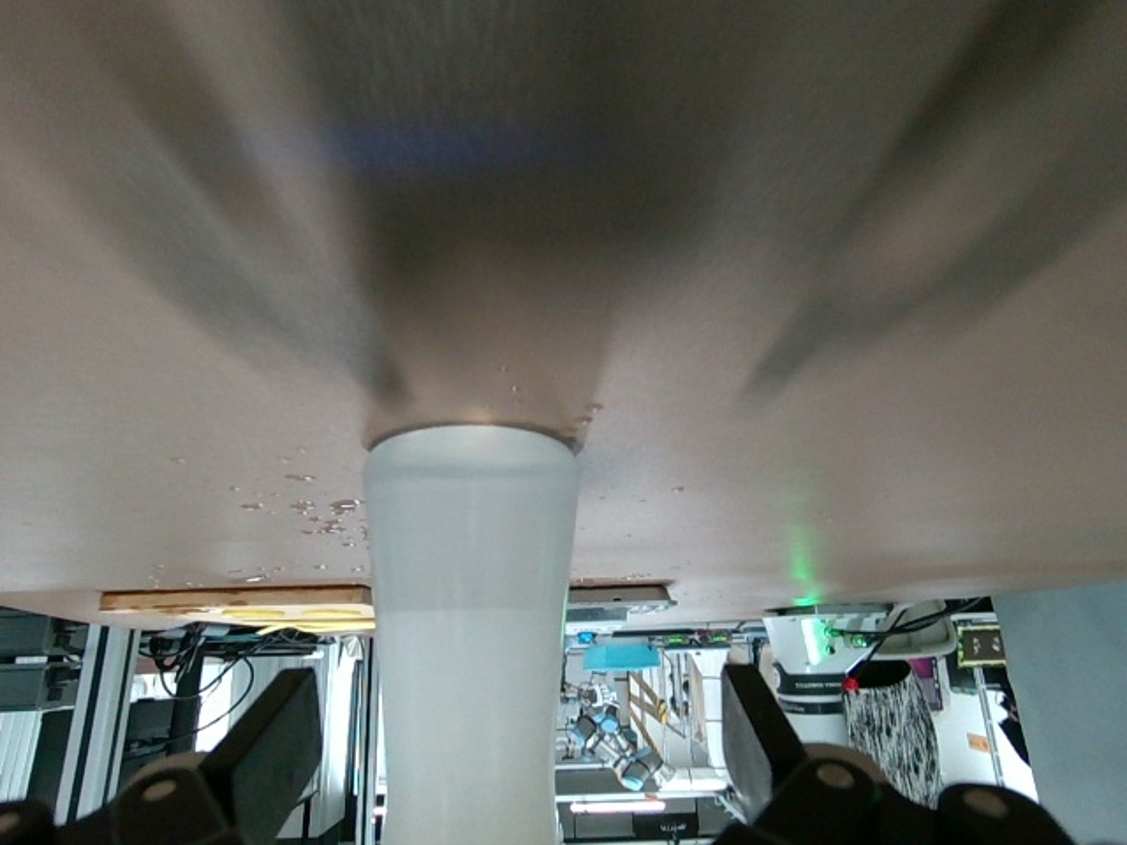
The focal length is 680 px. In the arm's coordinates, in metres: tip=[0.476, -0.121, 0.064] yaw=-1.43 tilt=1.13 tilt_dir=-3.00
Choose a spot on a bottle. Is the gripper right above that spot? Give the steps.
Bottle: pixel (474, 599)
Spot straight below the gripper: (524, 404)
Offset right in the picture ≈ -0.015 m
Offset up in the picture ≈ -0.021 m
Picture right, in the arm's axes = (cos(yaw), sin(yaw)) = (cos(-1.43), sin(-1.43)) = (0.140, -0.990)
Picture up, in the arm's axes = (-sin(yaw), cos(yaw)) = (0.990, 0.140)
Move = offset right × picture right + offset up × picture up = -0.015 × (0.140, -0.990) + (-0.021) × (0.990, 0.140) = (-0.023, 0.012) m
Goal = tip + move = (0.476, -0.121) + (-0.023, 0.012) = (0.453, -0.109) m
Length of the move = √((-0.023)² + 0.012²) = 0.026 m
Lined up (within 0.02 m)? 0.026 ≥ 0.02, so no
